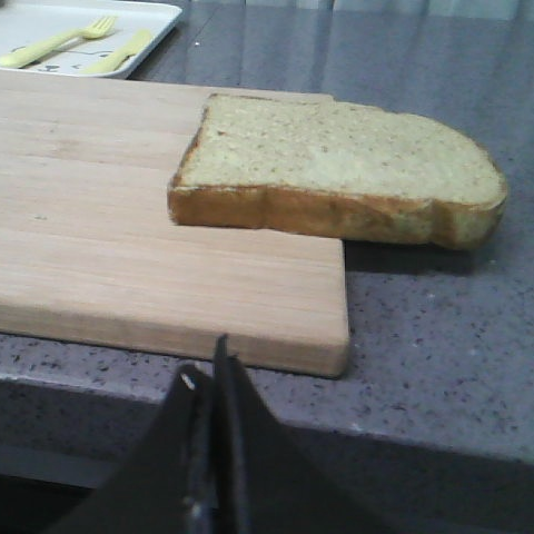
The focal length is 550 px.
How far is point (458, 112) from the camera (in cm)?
39.5
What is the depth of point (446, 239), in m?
0.224
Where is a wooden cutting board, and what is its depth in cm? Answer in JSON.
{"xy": [7, 189], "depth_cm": 25.1}
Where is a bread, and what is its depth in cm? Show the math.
Pixel: (328, 167)
Edges: (185, 154), (505, 183)
Apparent size = sqrt((505 - 185)^2 + (183 - 154)^2) = 321 px
True size: about 13.9 cm
Depth = focal length * true size / apparent size = 550 * 13.9 / 321 = 23.8 cm
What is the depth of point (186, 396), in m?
0.096
